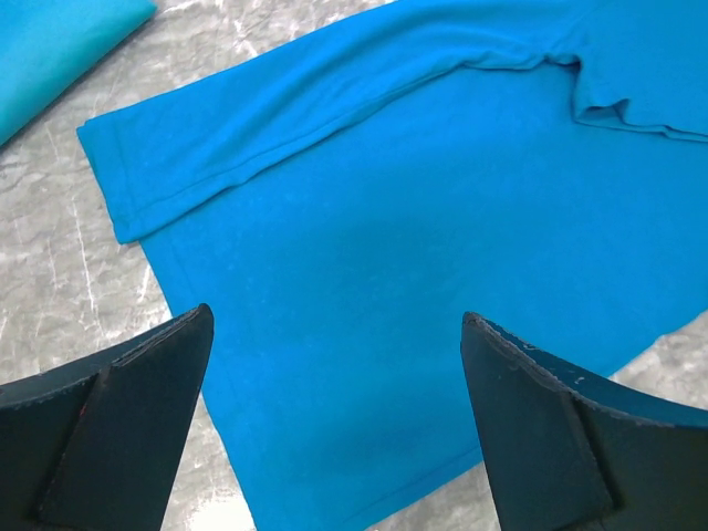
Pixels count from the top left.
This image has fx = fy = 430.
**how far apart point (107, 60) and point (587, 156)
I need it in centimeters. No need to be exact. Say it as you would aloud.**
Forty centimetres

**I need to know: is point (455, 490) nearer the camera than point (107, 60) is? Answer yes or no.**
Yes

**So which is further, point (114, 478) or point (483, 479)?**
Point (483, 479)

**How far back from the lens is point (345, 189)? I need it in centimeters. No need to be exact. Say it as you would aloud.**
Thirty-three centimetres

